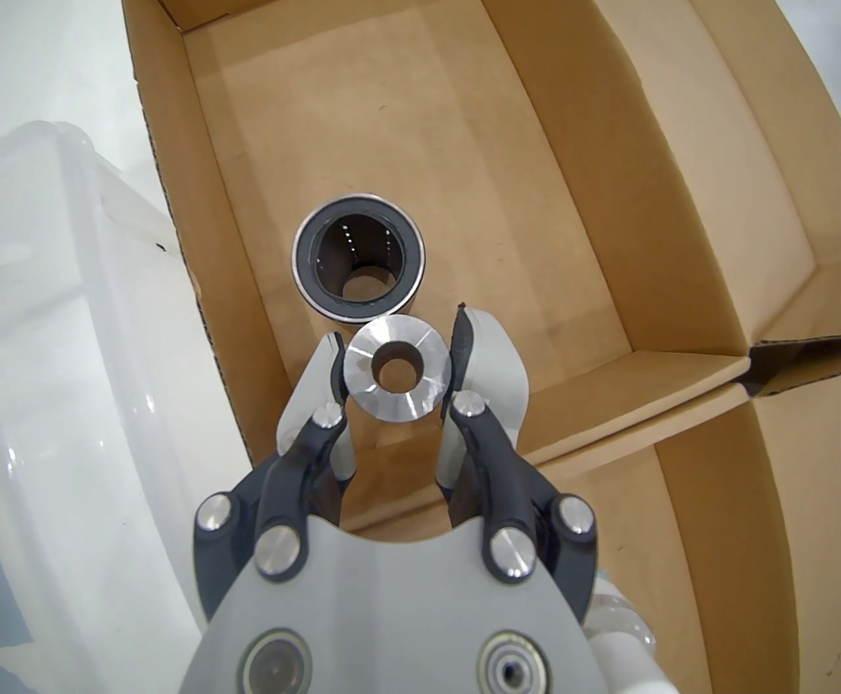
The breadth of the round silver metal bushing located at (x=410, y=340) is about 37 millimetres.
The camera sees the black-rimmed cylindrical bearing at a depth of 136 millimetres.
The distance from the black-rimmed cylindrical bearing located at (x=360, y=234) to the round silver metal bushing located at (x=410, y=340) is 55 millimetres.
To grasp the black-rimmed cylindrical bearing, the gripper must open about 49 millimetres.
